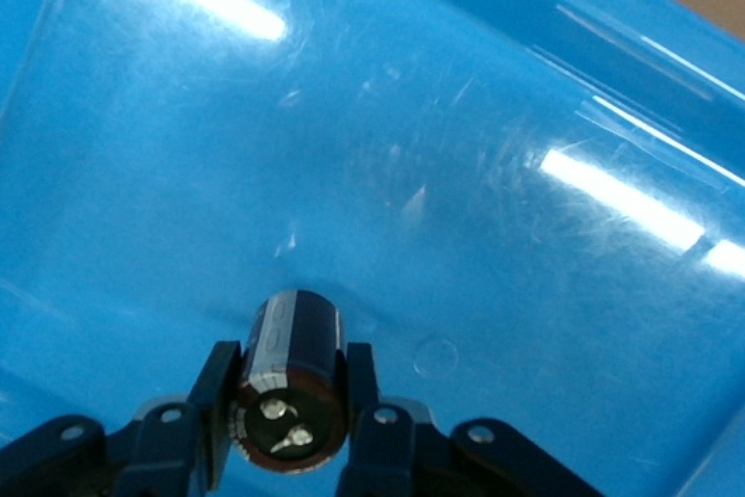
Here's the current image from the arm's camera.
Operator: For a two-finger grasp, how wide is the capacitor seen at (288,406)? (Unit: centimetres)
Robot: Approximately 2.5 centimetres
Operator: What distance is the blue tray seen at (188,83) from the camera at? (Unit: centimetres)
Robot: Approximately 17.7 centimetres
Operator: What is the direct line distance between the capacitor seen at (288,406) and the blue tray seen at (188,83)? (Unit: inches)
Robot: Approximately 4.1 inches
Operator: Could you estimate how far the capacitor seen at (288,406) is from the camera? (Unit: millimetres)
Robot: Approximately 126 millimetres
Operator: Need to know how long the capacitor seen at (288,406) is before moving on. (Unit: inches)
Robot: Approximately 1.9 inches
